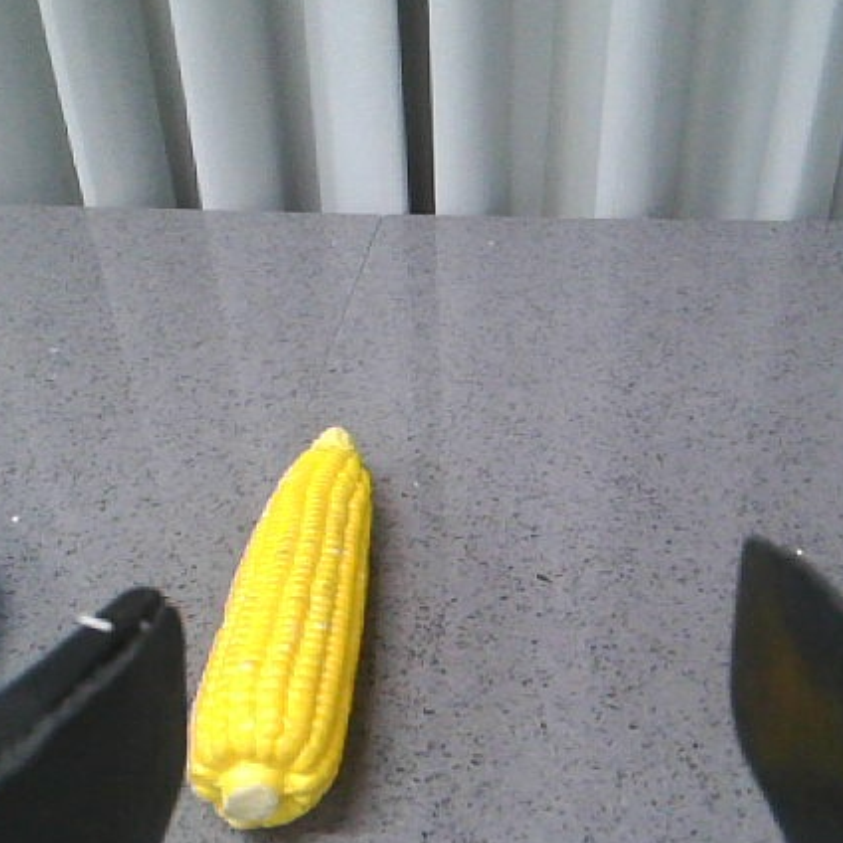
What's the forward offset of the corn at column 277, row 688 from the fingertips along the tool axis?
Approx. 5.7 inches
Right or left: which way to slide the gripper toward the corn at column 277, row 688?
Left
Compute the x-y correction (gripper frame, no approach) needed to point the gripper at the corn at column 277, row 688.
2.1 inches left; 4.6 inches down
